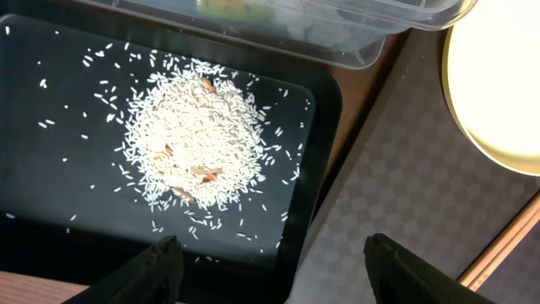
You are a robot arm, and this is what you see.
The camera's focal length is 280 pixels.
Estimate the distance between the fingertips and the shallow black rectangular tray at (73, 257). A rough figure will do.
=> About 21 cm straight-line.
